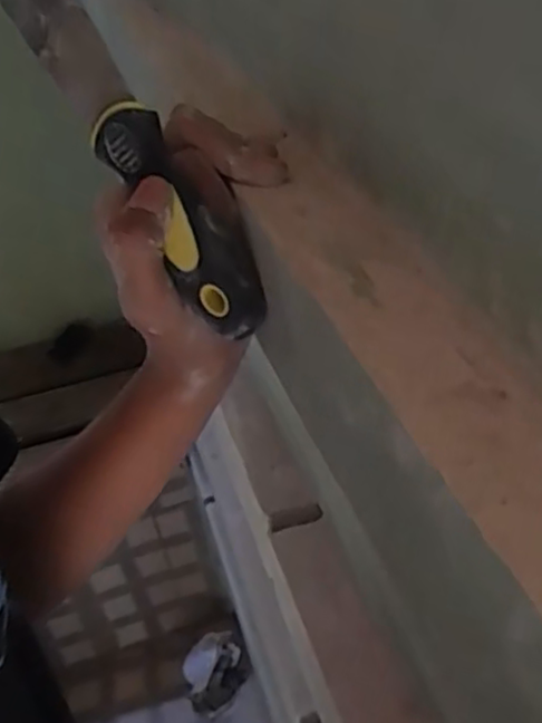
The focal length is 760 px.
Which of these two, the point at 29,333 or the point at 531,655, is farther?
the point at 29,333

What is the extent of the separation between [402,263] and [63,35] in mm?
180

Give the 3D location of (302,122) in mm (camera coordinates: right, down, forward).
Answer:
(16, -116, 375)

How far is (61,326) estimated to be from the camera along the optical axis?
1739 millimetres

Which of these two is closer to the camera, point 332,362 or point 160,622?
point 332,362

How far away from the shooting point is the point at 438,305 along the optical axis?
0.249 m

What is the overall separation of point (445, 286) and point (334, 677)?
0.295 m

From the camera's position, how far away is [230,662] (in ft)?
5.380

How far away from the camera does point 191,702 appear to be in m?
1.607

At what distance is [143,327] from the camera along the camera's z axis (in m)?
0.336

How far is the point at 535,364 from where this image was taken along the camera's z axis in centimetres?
20.8

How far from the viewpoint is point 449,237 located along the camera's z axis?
251mm

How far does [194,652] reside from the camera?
1.633 m

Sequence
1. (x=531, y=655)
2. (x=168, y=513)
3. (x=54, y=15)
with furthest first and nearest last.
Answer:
(x=168, y=513), (x=54, y=15), (x=531, y=655)

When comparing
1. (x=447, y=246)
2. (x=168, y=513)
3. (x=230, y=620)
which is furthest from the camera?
(x=230, y=620)

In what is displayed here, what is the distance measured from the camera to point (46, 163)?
1.590 meters

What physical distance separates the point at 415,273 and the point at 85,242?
4.824ft

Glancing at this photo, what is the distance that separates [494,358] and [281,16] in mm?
213

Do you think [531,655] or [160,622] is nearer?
[531,655]

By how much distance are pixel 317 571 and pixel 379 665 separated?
0.283 feet

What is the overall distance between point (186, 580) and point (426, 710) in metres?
1.308

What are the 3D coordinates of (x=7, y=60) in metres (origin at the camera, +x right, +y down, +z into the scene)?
(-0.498, -0.567, 1.479)

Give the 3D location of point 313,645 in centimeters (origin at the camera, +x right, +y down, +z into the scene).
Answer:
(2.7, 18.0, 47.0)
